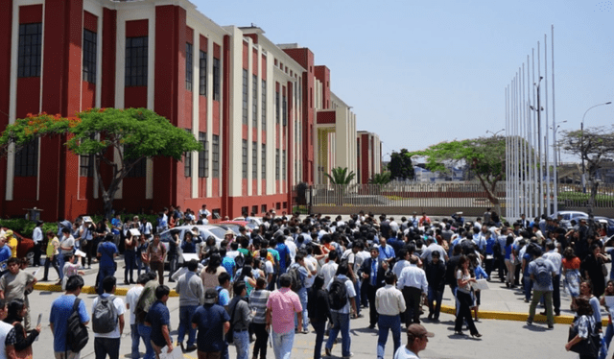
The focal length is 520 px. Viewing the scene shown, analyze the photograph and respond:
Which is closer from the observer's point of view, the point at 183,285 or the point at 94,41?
the point at 183,285

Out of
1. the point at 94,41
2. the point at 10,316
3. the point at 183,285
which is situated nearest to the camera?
the point at 10,316

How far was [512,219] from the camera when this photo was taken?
36.9 meters

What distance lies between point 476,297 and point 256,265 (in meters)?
5.36

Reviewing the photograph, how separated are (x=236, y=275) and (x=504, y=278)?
9806 mm

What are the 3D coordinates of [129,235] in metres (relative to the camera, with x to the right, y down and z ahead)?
(-4.99, 1.58, 14.69)

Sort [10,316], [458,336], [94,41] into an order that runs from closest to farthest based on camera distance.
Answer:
1. [10,316]
2. [458,336]
3. [94,41]

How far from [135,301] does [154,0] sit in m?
21.4

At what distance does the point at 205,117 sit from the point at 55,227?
37.4 ft

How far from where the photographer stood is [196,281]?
866cm

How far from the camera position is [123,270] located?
17609mm

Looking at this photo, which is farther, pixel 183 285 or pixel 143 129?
pixel 143 129

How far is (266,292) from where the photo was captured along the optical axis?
815 cm

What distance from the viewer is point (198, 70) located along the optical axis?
1131 inches

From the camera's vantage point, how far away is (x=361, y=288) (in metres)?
12.1

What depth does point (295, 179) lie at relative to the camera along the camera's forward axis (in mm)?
47750

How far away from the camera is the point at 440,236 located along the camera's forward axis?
1484 centimetres

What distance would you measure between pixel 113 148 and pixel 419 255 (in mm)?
17445

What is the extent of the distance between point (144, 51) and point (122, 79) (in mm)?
1778

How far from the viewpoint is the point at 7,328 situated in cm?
587

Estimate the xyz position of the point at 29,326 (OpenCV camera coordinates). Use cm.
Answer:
(-515, 273, 966)

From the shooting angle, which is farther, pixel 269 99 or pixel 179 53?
pixel 269 99

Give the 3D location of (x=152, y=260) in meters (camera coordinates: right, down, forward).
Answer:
(-3.93, 2.05, 13.20)
